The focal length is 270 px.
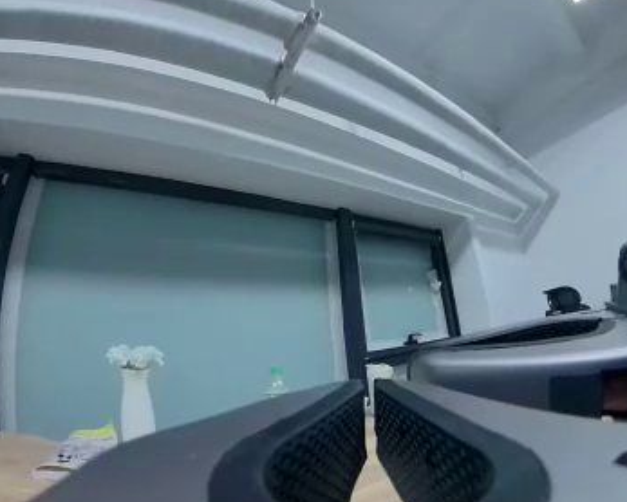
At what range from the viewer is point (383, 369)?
36.61 inches

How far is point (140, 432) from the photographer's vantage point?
611 mm

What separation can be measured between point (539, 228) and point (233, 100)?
261.7 centimetres

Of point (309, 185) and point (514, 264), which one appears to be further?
point (514, 264)

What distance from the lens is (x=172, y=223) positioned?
1.286m

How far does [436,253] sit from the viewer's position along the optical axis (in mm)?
1942

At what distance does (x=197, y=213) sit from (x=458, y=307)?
180.0cm

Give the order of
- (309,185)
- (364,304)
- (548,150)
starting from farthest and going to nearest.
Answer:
1. (548,150)
2. (364,304)
3. (309,185)

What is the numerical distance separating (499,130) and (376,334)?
259.1cm

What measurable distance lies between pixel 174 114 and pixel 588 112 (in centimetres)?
310.2

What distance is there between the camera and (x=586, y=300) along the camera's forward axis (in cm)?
152.2

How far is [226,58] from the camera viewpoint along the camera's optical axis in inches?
34.78

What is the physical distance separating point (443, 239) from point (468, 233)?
0.749ft

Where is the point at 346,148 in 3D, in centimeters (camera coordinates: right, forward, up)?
(16.8, 141.0, 55.8)

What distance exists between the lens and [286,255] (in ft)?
4.922

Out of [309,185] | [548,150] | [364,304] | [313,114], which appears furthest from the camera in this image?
[548,150]

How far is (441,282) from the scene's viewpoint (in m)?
1.864

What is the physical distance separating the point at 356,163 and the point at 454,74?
170.7cm

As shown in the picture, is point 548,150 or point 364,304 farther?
point 548,150

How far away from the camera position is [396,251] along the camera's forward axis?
1.826m

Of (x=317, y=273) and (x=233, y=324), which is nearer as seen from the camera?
(x=233, y=324)

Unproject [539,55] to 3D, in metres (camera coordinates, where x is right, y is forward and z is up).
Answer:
(2.056, 1.638, 1.872)

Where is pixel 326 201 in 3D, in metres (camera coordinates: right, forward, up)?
(0.069, 1.533, 0.284)
